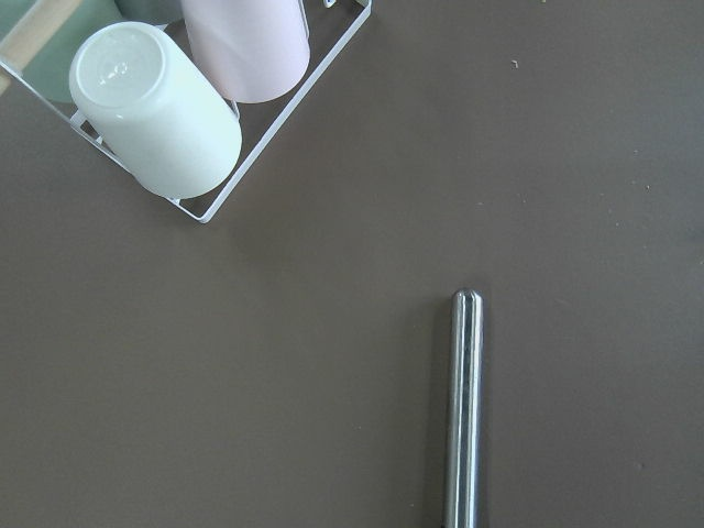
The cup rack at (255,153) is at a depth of 16.2 in.
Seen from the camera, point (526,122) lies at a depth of 16.7 in.
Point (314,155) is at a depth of 16.4 in.
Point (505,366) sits 15.7 in from the camera.
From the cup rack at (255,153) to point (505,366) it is 10.2 in.
